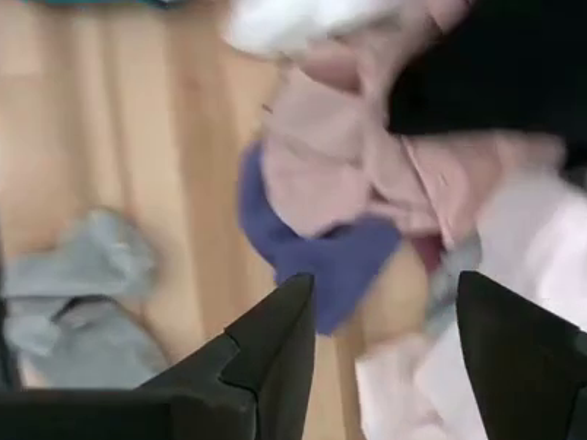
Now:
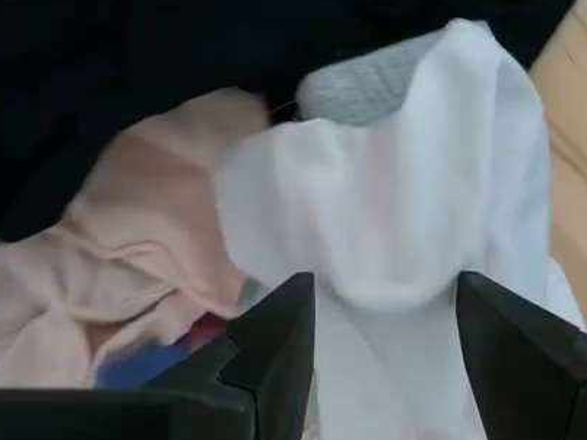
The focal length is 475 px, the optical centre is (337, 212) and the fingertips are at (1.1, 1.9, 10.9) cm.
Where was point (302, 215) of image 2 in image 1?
[550, 245]
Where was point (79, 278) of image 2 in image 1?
[390, 164]
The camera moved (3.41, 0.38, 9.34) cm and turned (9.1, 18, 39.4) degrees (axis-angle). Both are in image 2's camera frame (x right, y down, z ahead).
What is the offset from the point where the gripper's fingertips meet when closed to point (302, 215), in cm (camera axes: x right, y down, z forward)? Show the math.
In image 1: (550, 245)
Lens distortion: small
Corrected for the turn = (550, 245) rotated by (-9.1, -18, -39.4) degrees = (398, 226)
Shift in x = 398 − 302 = 96 px
Pixels from centre = 398 − 337 = 61 px
Depth = (focal length × move right − pixels from centre × move ahead) ÷ shift = (475 × 3.41 − 61 × 9.34) ÷ 96 = (1619.75 − 569.74) ÷ 96 = 1050.01 ÷ 96 = 10.9 cm
Right of the camera = (x − centre x) × depth ÷ focal length = (302 − 337) × 10.9 ÷ 475 = -0.8 cm
Down from the camera = (y − centre y) × depth ÷ focal length = (215 − 212) × 10.9 ÷ 475 = 0.1 cm
From the fingertips = (right, down, depth) − fingertips = (-0.8, 0.1, 10.9) − (1.1, 1.9, 10.9) = (-1.9, -1.8, 0.0) cm
Between the fingers? maybe
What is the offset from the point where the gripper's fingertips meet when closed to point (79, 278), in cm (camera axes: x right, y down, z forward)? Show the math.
In image 1: (390, 164)
Lens distortion: small
Corrected for the turn = (390, 164) rotated by (-9.1, -18, -39.4) degrees = (233, 262)
Shift in x = 233 − 79 = 154 px
Pixels from centre = 233 − 337 = -104 px
Depth = (focal length × move right − pixels from centre × move ahead) ÷ shift = (475 × 3.41 − (-104) × 9.34) ÷ 154 = (1619.75 − (-971.36)) ÷ 154 = 2591.11 ÷ 154 = 16.8 cm
Right of the camera = (x − centre x) × depth ÷ focal length = (79 − 337) × 16.8 ÷ 475 = -9.1 cm
Down from the camera = (y − centre y) × depth ÷ focal length = (278 − 212) × 16.8 ÷ 475 = 2.3 cm
From the fingertips = (right, down, depth) − fingertips = (-9.1, 2.3, 16.8) − (1.1, 1.9, 10.9) = (-10.2, 0.4, 5.9) cm
Between the fingers? no
